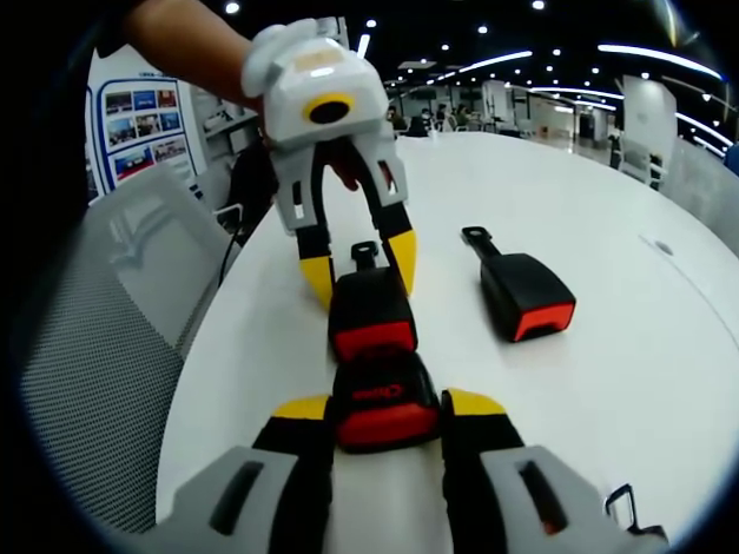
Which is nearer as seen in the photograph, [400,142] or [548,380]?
[548,380]

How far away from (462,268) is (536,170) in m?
0.501

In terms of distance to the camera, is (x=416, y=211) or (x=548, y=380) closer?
(x=548, y=380)

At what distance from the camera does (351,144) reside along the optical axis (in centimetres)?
16.1

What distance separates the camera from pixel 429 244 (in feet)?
0.823

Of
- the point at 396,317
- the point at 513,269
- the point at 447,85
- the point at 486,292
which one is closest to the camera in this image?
the point at 396,317

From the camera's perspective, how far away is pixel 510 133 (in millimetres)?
4135

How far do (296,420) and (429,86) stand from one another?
7577mm

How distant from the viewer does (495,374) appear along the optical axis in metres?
0.124

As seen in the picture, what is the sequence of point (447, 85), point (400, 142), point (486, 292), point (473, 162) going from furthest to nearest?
point (447, 85)
point (400, 142)
point (473, 162)
point (486, 292)

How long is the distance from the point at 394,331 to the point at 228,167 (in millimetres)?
2789

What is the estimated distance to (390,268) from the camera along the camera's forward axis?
0.186m

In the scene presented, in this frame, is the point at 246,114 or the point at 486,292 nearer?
the point at 486,292

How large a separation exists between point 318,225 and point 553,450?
7.91 inches

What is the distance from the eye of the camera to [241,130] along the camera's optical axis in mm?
2374

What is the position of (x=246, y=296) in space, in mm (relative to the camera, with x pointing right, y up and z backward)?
(-127, -19, -234)

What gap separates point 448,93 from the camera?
510.6 cm

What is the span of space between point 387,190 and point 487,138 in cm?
126.8

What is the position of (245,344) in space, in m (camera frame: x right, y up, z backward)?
(-0.101, -0.054, -0.178)

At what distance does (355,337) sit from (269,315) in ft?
0.352

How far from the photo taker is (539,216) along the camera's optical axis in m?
0.271

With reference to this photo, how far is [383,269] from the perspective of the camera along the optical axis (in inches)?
7.30

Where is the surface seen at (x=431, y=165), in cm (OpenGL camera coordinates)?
(15.3, 28.0, -56.3)
